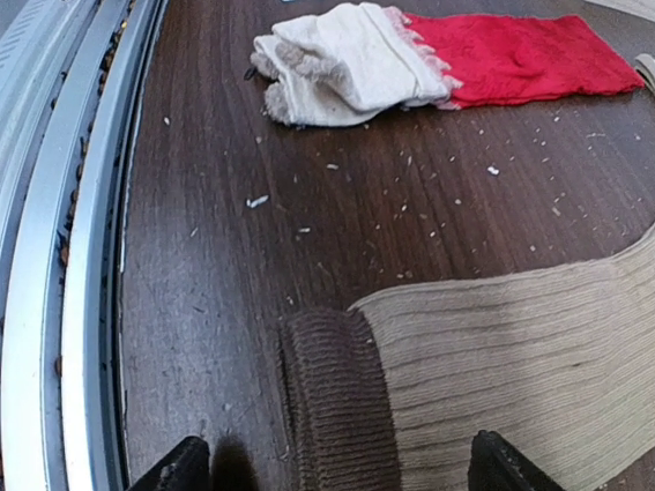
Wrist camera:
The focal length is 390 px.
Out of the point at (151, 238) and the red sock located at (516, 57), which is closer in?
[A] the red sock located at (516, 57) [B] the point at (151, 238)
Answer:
B
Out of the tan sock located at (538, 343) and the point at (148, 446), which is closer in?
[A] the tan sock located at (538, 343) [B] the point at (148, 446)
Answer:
B
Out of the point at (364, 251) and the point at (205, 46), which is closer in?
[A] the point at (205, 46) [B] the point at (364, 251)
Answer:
B
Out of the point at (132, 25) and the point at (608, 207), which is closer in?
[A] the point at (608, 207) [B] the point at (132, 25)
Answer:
A
